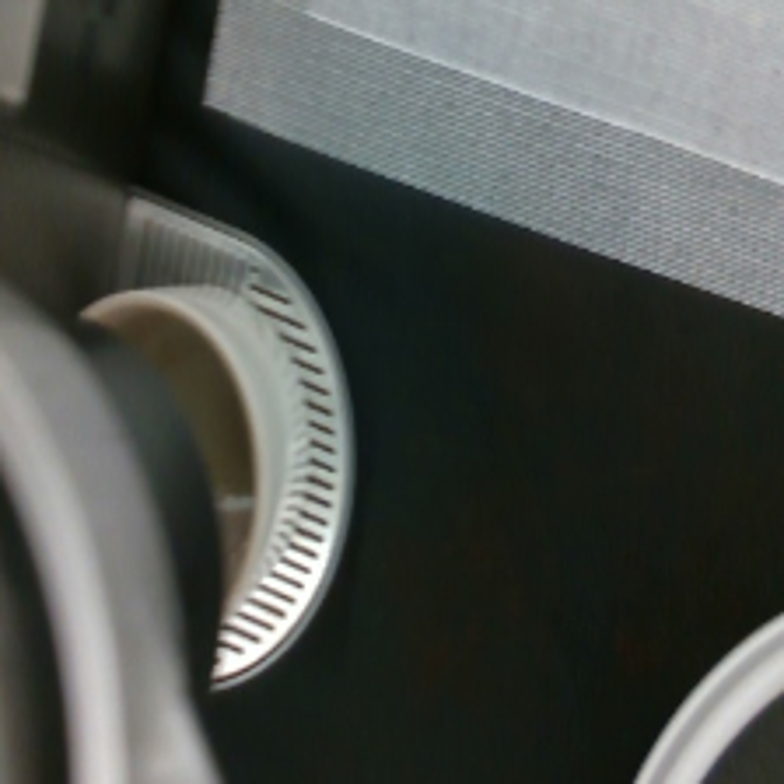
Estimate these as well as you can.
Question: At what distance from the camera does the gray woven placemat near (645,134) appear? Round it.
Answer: 0.42 m

